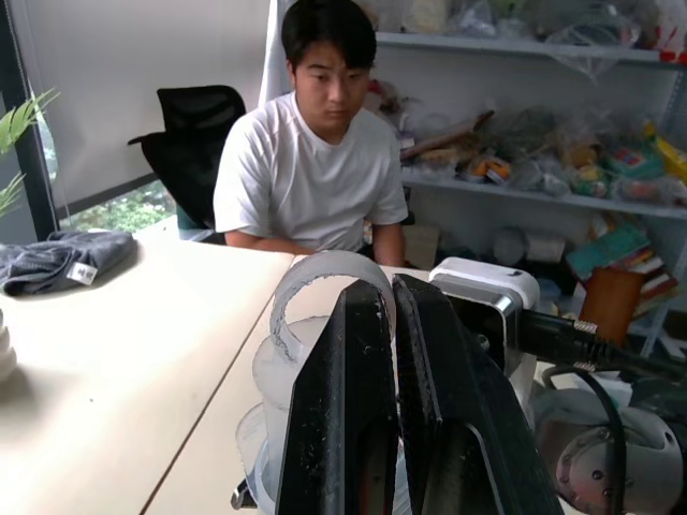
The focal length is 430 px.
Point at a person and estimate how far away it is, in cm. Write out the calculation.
Position in the image: (317, 160)
Opposite edges: (233, 127), (394, 134)
Span in pixels = √((394 - 233)² + (134 - 127)²) = 161 px
Real span ≈ 39.9 cm
Depth = focal length · real span / span in pixels = 430 · 39.9 / 161 = 106.6 cm
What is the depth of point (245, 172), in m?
0.921
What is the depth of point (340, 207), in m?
1.048
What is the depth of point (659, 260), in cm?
133.1
